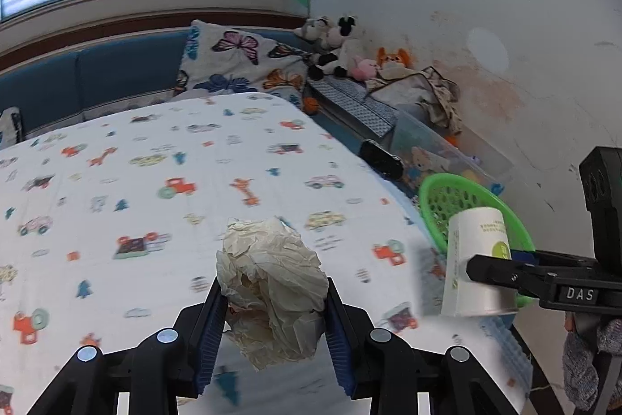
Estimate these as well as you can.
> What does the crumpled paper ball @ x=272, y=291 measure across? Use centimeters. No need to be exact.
4 centimeters
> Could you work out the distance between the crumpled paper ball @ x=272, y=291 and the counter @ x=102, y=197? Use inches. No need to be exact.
11 inches
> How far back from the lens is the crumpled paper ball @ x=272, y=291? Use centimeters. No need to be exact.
9 centimeters
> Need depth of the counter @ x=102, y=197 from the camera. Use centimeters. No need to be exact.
28 centimeters
